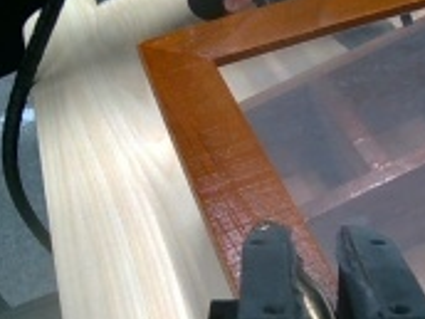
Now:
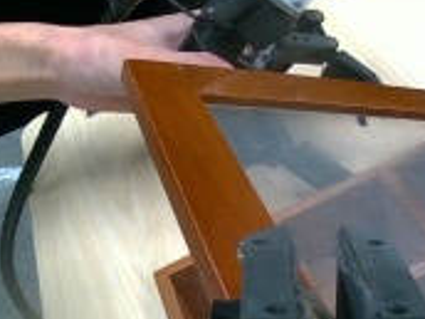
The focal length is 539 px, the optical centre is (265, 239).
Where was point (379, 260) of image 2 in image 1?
on the gripper
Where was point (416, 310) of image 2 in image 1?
on the gripper
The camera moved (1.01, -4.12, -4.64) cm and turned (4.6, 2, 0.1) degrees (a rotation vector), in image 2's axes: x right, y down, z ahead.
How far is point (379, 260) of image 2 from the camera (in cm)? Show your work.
In image 1: it moves with the camera, so can't triangulate
Depth ≈ 9.2 cm
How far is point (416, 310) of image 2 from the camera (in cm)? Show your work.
In image 1: it moves with the camera, so can't triangulate
Depth ≈ 7.9 cm
